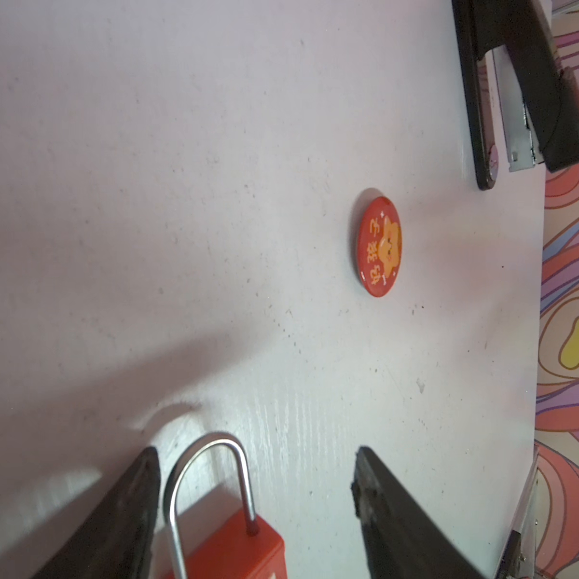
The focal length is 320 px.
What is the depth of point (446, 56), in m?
0.227
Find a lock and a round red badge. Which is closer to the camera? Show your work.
Lock: at (242, 551), depth ~ 10.7 cm
Round red badge: at (380, 226), depth ~ 16.6 cm
Compare the depths: 10.7 < 16.6
Closer: lock
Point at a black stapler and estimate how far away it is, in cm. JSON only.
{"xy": [548, 135], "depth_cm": 24.4}
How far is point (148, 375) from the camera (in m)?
0.095
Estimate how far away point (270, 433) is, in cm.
13.1
